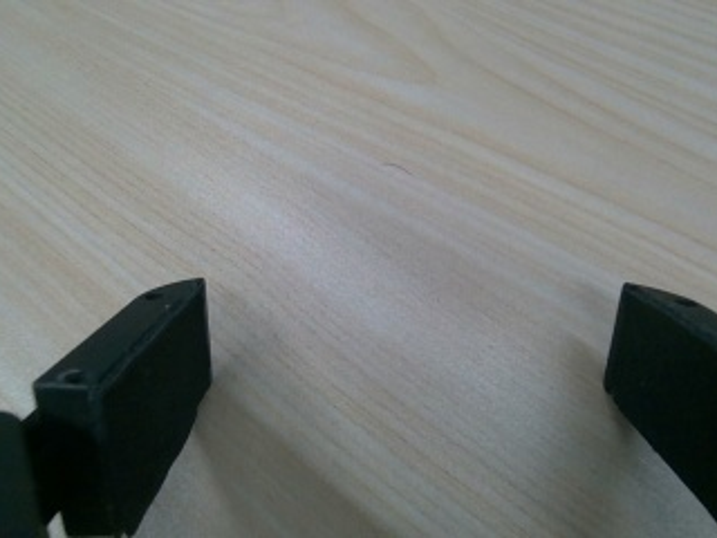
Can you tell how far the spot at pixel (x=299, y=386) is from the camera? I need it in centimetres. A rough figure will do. roughly 10 cm
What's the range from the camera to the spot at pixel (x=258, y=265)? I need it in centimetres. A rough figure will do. roughly 12 cm
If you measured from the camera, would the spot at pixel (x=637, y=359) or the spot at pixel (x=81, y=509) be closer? the spot at pixel (x=81, y=509)
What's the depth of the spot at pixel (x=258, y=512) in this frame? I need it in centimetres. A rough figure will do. roughly 9 cm
